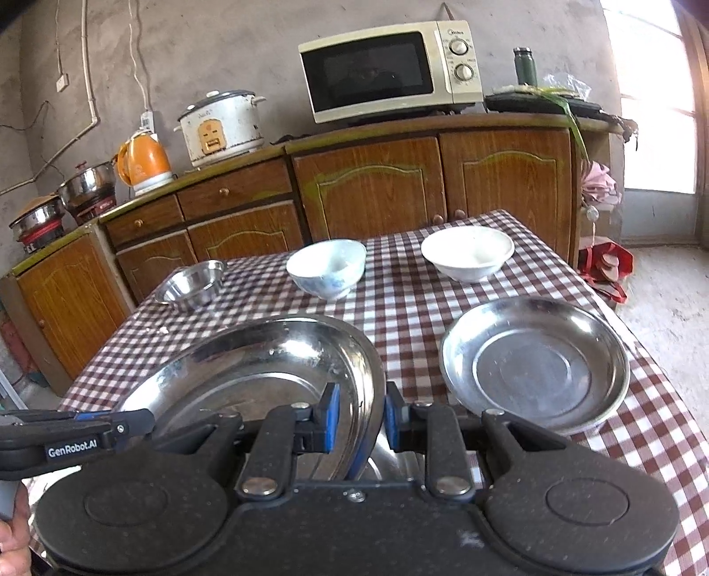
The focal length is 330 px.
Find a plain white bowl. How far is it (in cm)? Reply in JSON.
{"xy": [336, 277], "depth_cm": 46.7}
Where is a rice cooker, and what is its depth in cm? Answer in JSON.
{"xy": [220, 126], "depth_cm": 83.3}
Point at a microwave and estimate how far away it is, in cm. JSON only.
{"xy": [387, 71], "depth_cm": 68.2}
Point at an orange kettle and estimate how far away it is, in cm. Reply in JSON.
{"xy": [144, 169], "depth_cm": 90.9}
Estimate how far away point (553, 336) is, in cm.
34.2
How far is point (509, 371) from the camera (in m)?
0.321
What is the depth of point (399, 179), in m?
0.770
